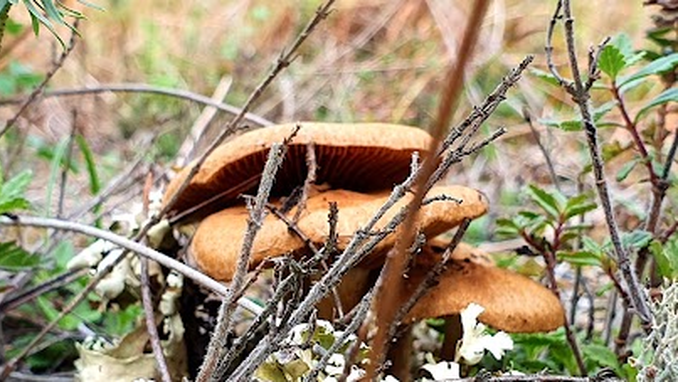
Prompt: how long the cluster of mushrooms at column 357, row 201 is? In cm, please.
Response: The physical length of the cluster of mushrooms at column 357, row 201 comes to roughly 8.8 cm.

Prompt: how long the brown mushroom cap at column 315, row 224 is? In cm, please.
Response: The physical length of the brown mushroom cap at column 315, row 224 comes to roughly 6.3 cm.

